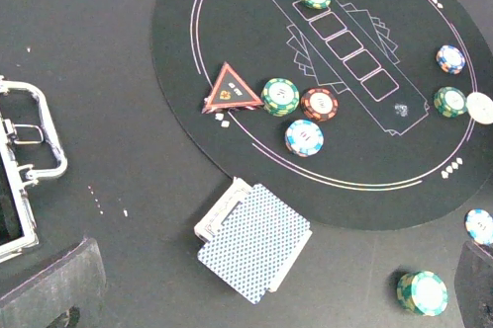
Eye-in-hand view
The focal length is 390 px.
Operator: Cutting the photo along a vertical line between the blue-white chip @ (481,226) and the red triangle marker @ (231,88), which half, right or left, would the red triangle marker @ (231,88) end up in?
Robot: left
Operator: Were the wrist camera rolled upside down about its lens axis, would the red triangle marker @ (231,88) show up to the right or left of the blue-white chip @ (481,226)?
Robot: right
